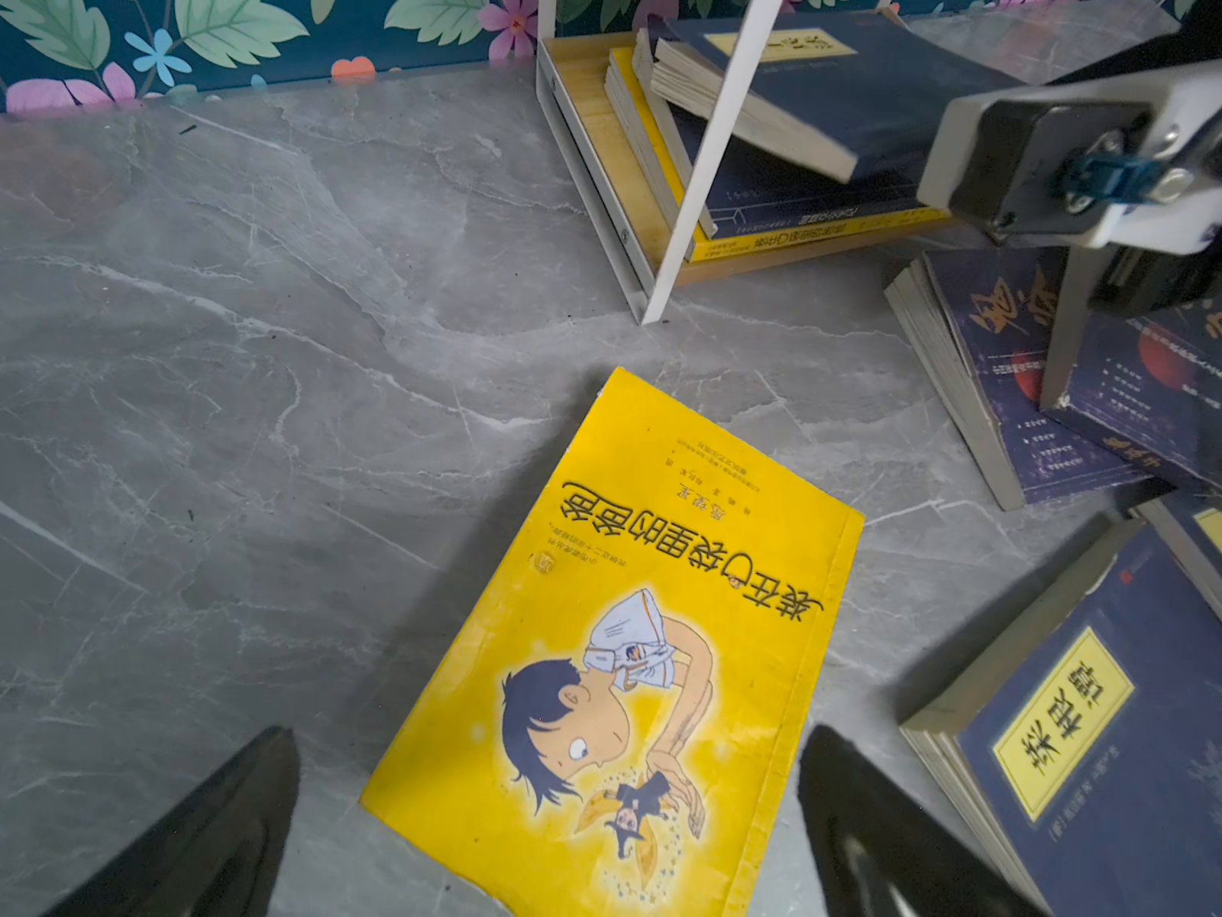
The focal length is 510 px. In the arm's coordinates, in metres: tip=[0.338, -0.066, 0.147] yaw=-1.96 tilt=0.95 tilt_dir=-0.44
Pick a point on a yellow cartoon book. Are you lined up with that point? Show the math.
Yellow cartoon book: at (642, 635)
Spot straight below the gripper: (524, 757)
Offset right in the image ≈ 0.050 m
Offset up in the image ≈ 0.042 m
Image right, in the arm's axes = (cos(yaw), sin(yaw)) = (cos(-1.96), sin(-1.96)) = (-0.379, -0.925)
Image up, in the arm's axes = (-sin(yaw), cos(yaw)) = (0.925, -0.379)
Move = offset right × image right + offset up × image up = 0.050 × (-0.379, -0.925) + 0.042 × (0.925, -0.379) = (0.020, -0.062) m
New position = tip + move = (0.338, -0.066) + (0.020, -0.062) = (0.358, -0.128) m
Distance to move = √(0.020² + (-0.062)²) = 0.065 m
Lined up (within 0.02 m)? 0.065 ≥ 0.02, so no
